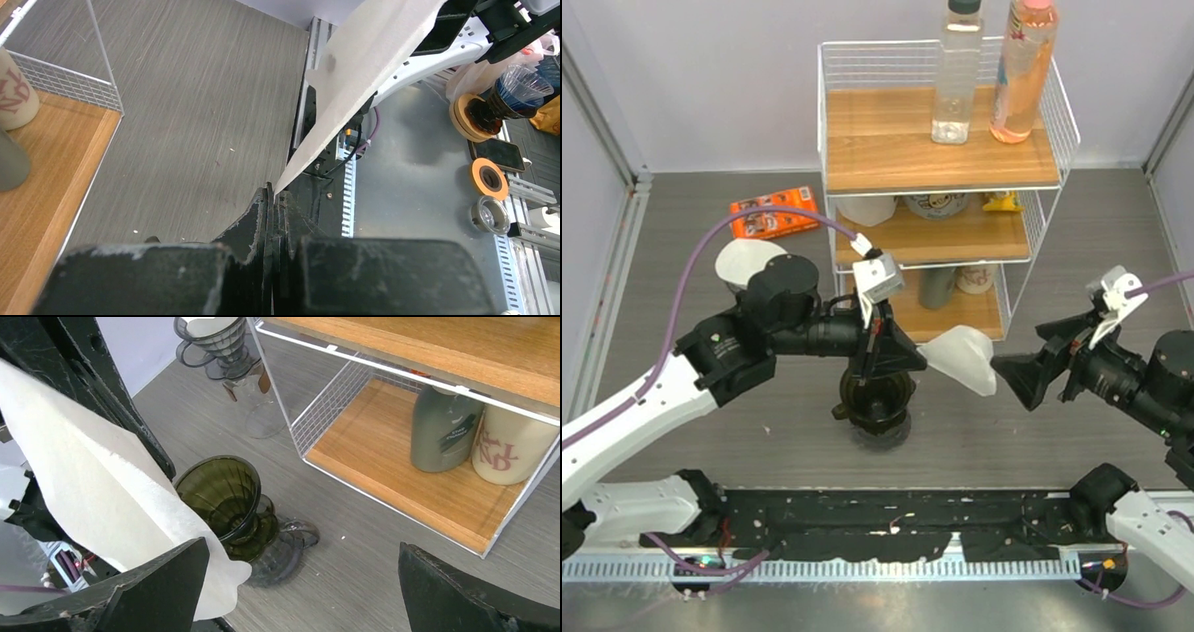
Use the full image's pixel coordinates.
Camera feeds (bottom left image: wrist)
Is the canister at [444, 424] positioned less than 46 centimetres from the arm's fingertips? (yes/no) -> yes
